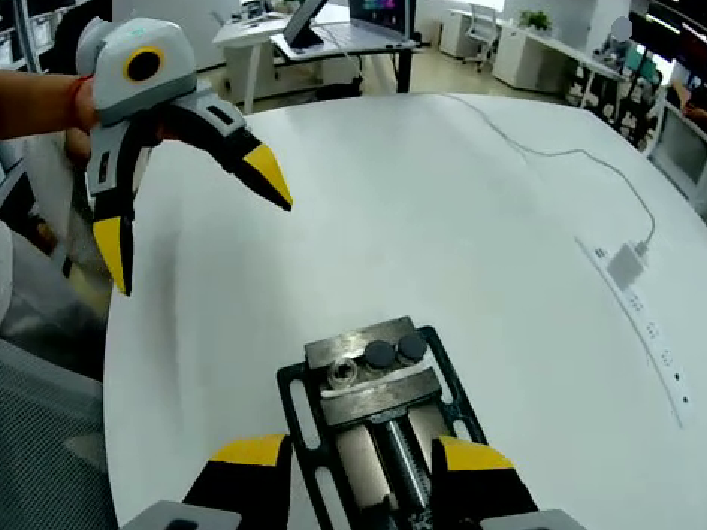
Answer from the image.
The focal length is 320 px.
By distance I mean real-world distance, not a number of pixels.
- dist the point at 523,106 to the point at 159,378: 34 inches
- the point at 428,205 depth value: 15 inches
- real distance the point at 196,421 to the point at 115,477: 4 inches
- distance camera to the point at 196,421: 8 inches
